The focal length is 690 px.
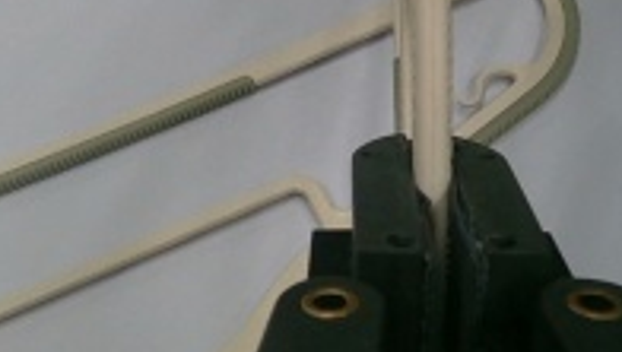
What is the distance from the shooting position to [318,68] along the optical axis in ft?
0.887

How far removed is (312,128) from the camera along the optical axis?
0.254 m

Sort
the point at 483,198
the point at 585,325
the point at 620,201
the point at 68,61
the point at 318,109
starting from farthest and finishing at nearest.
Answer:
the point at 68,61 > the point at 318,109 > the point at 620,201 > the point at 483,198 > the point at 585,325

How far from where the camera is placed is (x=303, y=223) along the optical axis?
0.761ft

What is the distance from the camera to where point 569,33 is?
10.40 inches

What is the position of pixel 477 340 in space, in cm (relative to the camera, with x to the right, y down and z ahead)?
(1.8, 1.8, 7.5)

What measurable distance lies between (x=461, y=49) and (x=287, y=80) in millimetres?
70

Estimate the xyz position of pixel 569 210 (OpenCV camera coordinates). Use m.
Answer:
(0.087, 0.012, 0.226)

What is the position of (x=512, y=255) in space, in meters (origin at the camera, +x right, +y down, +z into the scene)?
(0.022, 0.008, 0.073)

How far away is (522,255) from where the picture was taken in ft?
0.239

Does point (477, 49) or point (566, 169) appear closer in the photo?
point (566, 169)

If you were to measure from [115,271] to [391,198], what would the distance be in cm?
16.2

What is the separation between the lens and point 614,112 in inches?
9.66

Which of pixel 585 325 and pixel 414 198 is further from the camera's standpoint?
pixel 414 198

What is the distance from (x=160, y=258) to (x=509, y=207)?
167 millimetres

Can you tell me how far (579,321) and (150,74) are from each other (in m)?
0.235

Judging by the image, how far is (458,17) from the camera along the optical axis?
0.278m

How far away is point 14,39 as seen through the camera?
0.293 meters

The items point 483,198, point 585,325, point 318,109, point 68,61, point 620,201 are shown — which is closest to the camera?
point 585,325

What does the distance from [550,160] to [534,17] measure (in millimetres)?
70

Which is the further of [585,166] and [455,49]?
[455,49]

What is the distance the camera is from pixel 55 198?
0.247 meters
